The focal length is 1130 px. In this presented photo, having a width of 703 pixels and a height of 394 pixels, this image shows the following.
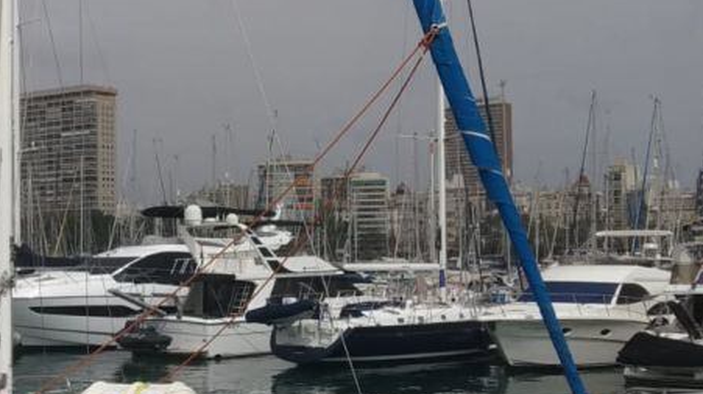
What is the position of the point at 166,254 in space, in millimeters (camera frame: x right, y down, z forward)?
(-7942, 2472, 48034)

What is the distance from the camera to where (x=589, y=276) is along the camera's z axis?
38451 mm

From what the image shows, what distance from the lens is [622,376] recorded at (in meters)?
34.7

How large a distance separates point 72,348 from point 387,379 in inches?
564

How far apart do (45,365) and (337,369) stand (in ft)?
34.3

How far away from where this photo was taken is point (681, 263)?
3777 centimetres

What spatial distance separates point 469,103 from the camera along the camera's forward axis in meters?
7.48

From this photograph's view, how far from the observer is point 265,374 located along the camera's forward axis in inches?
1432

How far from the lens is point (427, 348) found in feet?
121

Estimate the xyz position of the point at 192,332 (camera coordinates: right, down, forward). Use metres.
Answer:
(-5.58, 4.77, 39.46)

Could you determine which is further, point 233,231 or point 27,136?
point 233,231

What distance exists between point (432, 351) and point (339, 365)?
3.03 meters

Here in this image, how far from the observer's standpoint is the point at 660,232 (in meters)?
48.1

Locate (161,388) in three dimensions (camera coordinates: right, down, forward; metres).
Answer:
(-1.30, 1.32, 7.66)

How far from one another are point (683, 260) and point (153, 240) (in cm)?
2780

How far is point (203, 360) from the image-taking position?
3864cm

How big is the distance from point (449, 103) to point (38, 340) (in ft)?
123

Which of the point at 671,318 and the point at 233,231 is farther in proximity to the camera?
the point at 233,231

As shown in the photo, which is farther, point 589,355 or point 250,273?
point 250,273

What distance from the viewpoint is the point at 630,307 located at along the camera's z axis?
3714 cm

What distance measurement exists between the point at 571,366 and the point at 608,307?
29.7 meters
